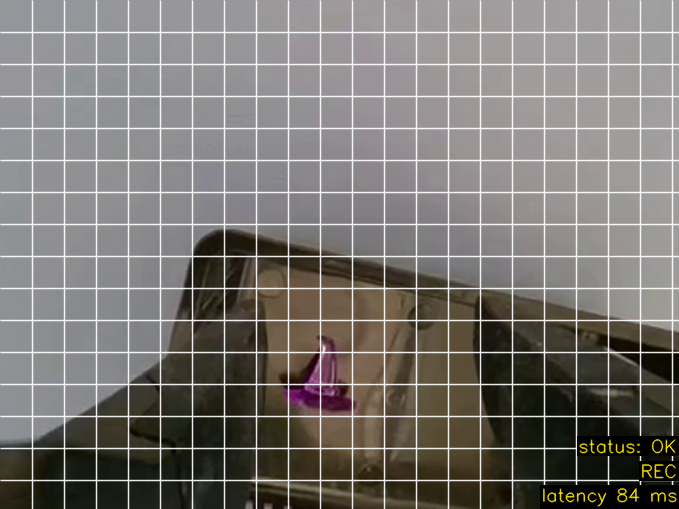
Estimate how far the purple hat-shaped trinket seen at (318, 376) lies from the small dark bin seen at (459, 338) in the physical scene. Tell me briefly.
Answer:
Around 4.9 cm, point to point.
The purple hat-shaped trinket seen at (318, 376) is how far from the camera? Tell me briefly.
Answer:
Roughly 19.1 cm from the viewpoint.
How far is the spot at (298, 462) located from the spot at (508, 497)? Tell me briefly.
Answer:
7.8 cm or so.
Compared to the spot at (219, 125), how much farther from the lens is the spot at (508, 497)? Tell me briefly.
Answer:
Around 4.1 cm deeper.
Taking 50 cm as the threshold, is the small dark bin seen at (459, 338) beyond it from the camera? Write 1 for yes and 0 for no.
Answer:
0
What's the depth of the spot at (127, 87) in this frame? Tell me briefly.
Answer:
16.7 cm.
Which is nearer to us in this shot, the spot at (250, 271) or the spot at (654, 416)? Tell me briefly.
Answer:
the spot at (654, 416)
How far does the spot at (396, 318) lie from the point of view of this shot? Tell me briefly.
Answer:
Estimated at 19.3 cm.
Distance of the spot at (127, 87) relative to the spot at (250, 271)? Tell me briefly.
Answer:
Roughly 6.5 cm.
